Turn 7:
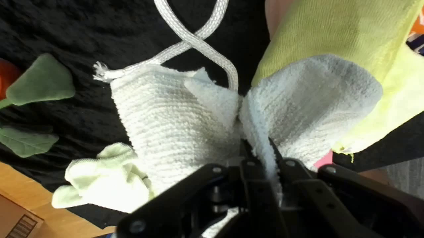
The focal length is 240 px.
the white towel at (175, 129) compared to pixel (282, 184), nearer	pixel (282, 184)
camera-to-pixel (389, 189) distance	105 millimeters
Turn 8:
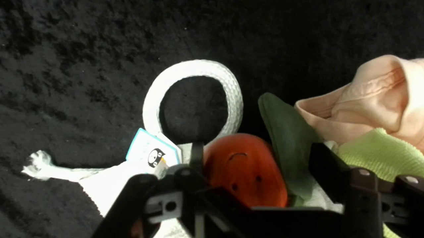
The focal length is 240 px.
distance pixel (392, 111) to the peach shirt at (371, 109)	13 millimeters
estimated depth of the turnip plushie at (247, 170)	154 millimeters
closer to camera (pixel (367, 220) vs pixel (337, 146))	pixel (367, 220)
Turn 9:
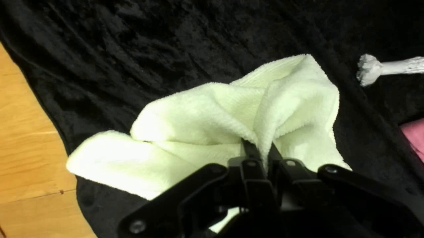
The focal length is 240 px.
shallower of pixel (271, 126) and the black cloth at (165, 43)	pixel (271, 126)
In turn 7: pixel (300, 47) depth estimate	192 millimeters
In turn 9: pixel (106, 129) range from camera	234 millimeters
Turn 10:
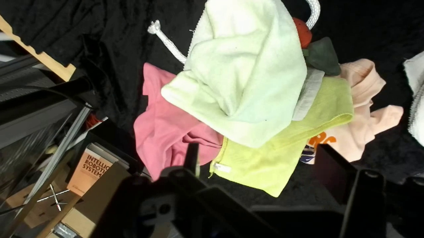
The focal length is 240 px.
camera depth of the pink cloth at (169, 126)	410 millimeters
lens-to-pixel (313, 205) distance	522 millimeters
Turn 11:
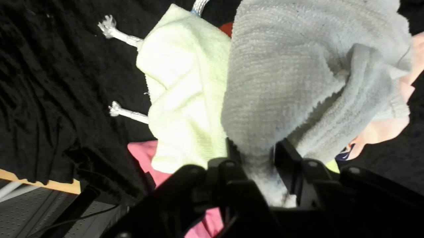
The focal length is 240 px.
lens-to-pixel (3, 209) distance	1053 millimeters
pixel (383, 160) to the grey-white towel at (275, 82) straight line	338 millimeters
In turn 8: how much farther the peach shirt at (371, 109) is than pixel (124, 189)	67 millimeters
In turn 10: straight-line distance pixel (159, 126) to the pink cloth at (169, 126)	17 millimeters
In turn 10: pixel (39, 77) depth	1248 millimeters
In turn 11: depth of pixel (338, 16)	168 millimeters
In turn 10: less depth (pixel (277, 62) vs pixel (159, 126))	pixel (277, 62)
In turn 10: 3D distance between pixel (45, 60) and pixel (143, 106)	216 millimeters
